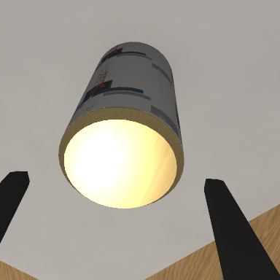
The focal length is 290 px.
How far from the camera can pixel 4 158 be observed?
1.001 feet

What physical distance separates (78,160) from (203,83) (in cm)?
14.7

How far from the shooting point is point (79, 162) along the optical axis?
14.8 centimetres

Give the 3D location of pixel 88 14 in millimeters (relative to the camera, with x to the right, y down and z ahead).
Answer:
(-40, -97, 223)

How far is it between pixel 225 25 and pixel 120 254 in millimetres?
306

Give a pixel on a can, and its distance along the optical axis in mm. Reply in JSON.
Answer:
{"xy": [125, 131], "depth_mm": 136}

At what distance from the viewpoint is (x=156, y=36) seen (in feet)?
0.753

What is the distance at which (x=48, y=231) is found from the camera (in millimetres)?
368

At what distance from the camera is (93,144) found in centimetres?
14.1

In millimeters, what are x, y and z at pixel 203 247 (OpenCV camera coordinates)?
(81, 138, 373)

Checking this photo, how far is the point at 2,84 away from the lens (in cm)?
25.8

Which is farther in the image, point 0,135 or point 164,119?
point 0,135

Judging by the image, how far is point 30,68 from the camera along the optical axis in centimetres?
24.9

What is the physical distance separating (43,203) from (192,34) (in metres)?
0.248

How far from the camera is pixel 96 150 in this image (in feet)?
0.469

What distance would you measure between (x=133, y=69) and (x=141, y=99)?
39 mm
